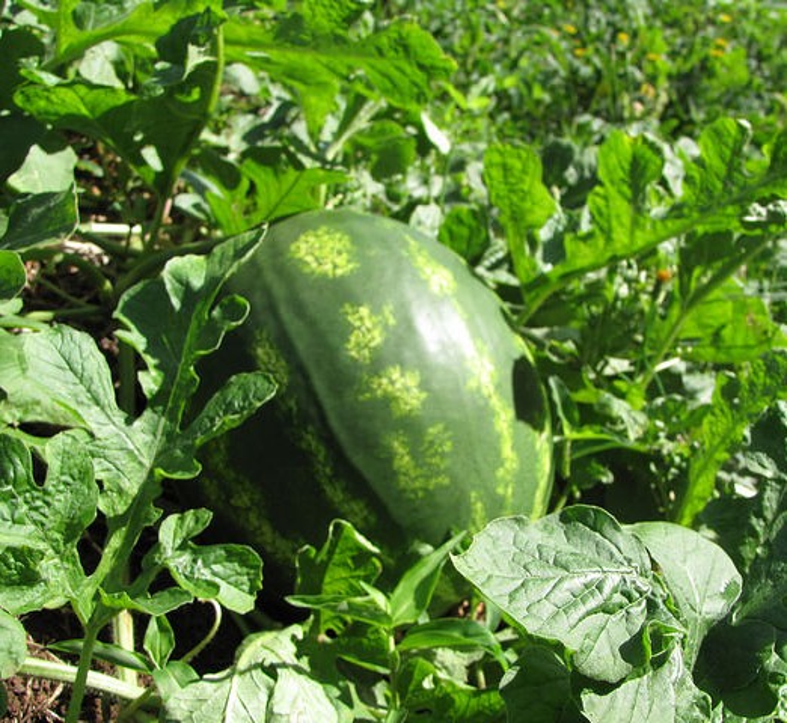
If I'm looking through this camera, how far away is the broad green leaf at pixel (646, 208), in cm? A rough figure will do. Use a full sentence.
The broad green leaf at pixel (646, 208) is at a depth of 108cm.

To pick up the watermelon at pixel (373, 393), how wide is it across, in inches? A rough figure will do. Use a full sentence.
The span of the watermelon at pixel (373, 393) from edge to edge is 8in.

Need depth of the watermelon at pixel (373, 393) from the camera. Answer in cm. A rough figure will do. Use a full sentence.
The camera sees the watermelon at pixel (373, 393) at a depth of 97cm.

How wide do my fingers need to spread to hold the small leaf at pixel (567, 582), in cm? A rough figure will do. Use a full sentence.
The real width of the small leaf at pixel (567, 582) is roughly 7cm.

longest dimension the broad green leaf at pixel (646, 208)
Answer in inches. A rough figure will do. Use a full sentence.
The true length of the broad green leaf at pixel (646, 208), not its pixel size, is 8in.

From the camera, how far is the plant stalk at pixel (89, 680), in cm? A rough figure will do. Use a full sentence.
The plant stalk at pixel (89, 680) is at a depth of 88cm.

